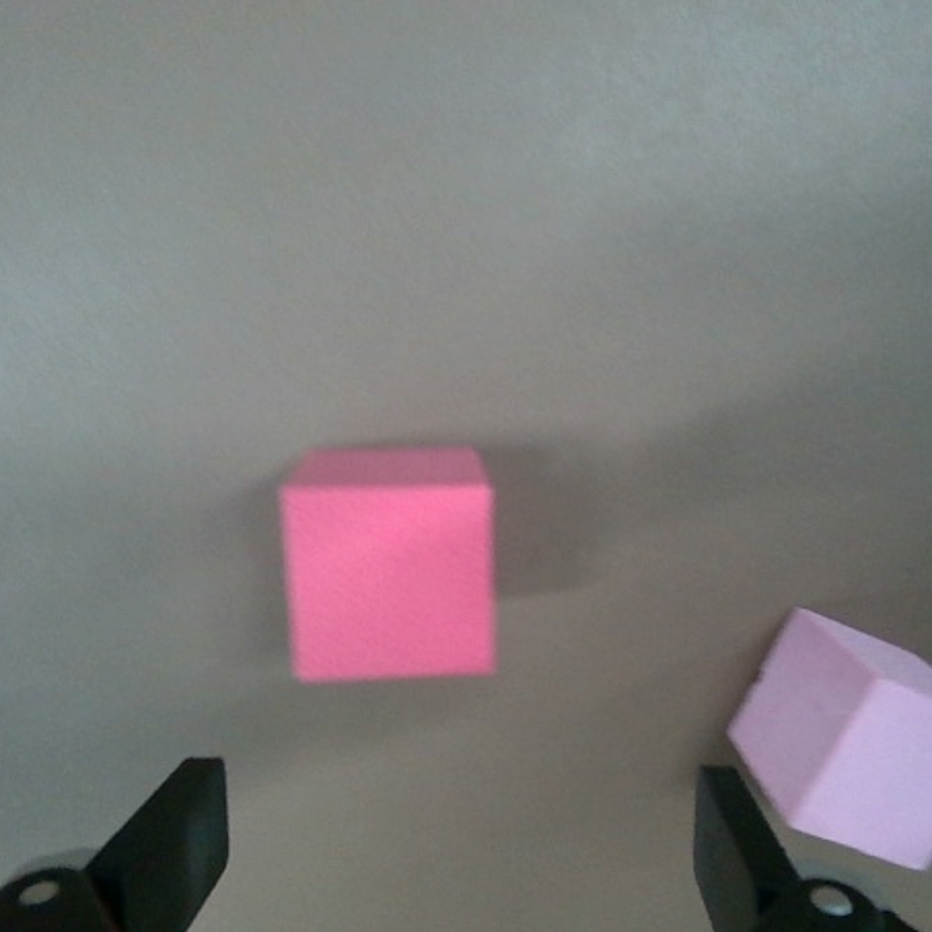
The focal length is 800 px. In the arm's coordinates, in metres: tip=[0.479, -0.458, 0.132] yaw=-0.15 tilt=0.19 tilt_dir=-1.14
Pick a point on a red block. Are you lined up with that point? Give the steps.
Red block: at (389, 562)
Going straight down, the gripper lands at: (450, 647)
Offset right in the picture ≈ -0.016 m
Offset up in the picture ≈ 0.028 m
Picture right, in the arm's axes = (cos(yaw), sin(yaw)) = (cos(-0.15), sin(-0.15)) = (0.989, -0.149)
Picture up, in the arm's axes = (-sin(yaw), cos(yaw)) = (0.149, 0.989)
Move = offset right × picture right + offset up × picture up = -0.016 × (0.989, -0.149) + 0.028 × (0.149, 0.989) = (-0.012, 0.030) m
Goal = tip + move = (0.479, -0.458) + (-0.012, 0.030) = (0.467, -0.428) m
Length of the move = √((-0.012)² + 0.030²) = 0.032 m
Lined up (within 0.02 m)? 0.032 ≥ 0.02, so no
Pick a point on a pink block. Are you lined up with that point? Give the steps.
Pink block: at (867, 739)
Going straight down, the gripper lands at: (450, 647)
Offset right in the picture ≈ 0.135 m
Offset up in the picture ≈ -0.042 m
Picture right, in the arm's axes = (cos(yaw), sin(yaw)) = (cos(-0.15), sin(-0.15)) = (0.989, -0.149)
Picture up, in the arm's axes = (-sin(yaw), cos(yaw)) = (0.149, 0.989)
Move = offset right × picture right + offset up × picture up = 0.135 × (0.989, -0.149) + (-0.042) × (0.149, 0.989) = (0.127, -0.062) m
Goal = tip + move = (0.479, -0.458) + (0.127, -0.062) = (0.606, -0.520) m
Length of the move = √(0.127² + (-0.062)²) = 0.141 m
Lined up (within 0.02 m)? 0.141 ≥ 0.02, so no
